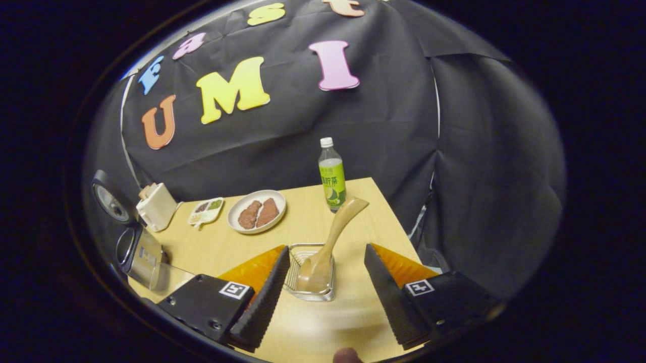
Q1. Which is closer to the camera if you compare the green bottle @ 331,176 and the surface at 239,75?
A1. green bottle @ 331,176

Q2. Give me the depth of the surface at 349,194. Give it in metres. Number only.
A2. 0.504

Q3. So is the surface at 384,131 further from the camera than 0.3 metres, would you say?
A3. yes

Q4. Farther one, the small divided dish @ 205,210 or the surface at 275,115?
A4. surface at 275,115

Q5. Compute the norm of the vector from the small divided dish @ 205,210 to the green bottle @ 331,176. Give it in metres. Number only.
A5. 0.516

